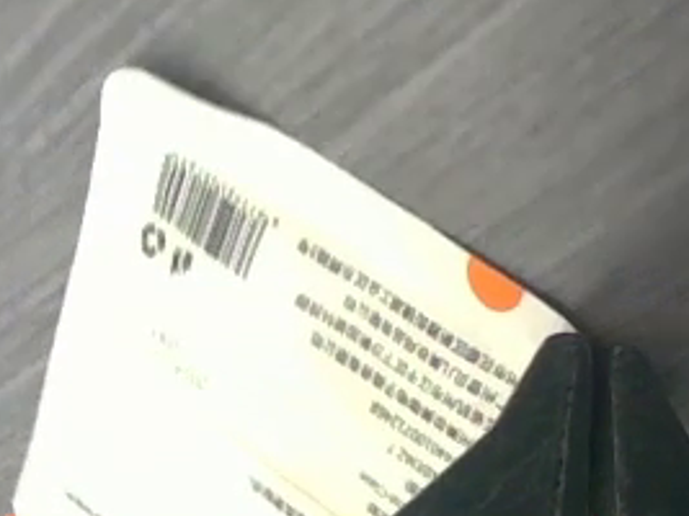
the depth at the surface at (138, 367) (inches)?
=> 7.9 in
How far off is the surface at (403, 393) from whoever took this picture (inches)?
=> 6.6 in
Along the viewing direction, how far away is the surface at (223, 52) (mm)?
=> 177 mm
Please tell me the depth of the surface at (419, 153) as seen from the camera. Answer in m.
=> 0.160 m
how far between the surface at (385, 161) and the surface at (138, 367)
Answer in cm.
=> 6.4 cm
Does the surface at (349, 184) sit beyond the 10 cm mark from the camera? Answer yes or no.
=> yes
